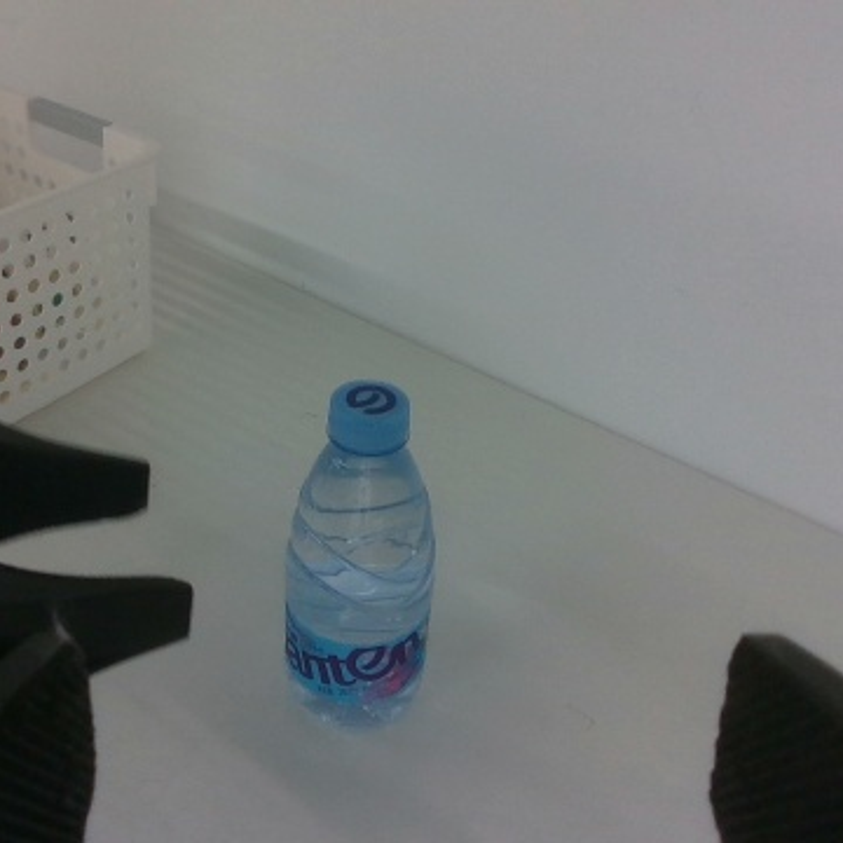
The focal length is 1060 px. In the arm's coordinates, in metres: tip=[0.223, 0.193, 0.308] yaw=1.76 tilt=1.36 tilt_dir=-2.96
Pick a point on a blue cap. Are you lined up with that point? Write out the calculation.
Blue cap: pixel (368, 401)
Spot straight below the gripper: below the image
Gap right in the image ≈ 0.003 m
Gap up in the image ≈ 0.255 m
Image right, in the arm's axes = (cos(yaw), sin(yaw)) = (cos(1.76), sin(1.76)) = (-0.188, 0.982)
Image up, in the arm's axes = (-sin(yaw), cos(yaw)) = (-0.982, -0.188)
Move = gap right × image right + gap up × image up = 0.003 × (-0.188, 0.982) + 0.255 × (-0.982, -0.188) = (-0.251, -0.045) m
Target = tip + move = (0.223, 0.193) + (-0.251, -0.045) = (-0.028, 0.148) m
Length of the move = √((-0.251)² + (-0.045)²) = 0.255 m
Lined up (within 0.02 m)? 0.255 ≥ 0.02, so no
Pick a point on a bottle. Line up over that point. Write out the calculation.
Bottle: pixel (359, 563)
Spot straight below the gripper: below the image
Gap right in the image ≈ 0.002 m
Gap up in the image ≈ 0.239 m
Image right, in the arm's axes = (cos(yaw), sin(yaw)) = (cos(1.76), sin(1.76)) = (-0.188, 0.982)
Image up, in the arm's axes = (-sin(yaw), cos(yaw)) = (-0.982, -0.188)
Move = gap right × image right + gap up × image up = 0.002 × (-0.188, 0.982) + 0.239 × (-0.982, -0.188) = (-0.235, -0.043) m
Target = tip + move = (0.223, 0.193) + (-0.235, -0.043) = (-0.012, 0.150) m
Length of the move = √((-0.235)² + (-0.043)²) = 0.239 m
Lined up already (within 0.02 m)? 0.239 ≥ 0.02, so no
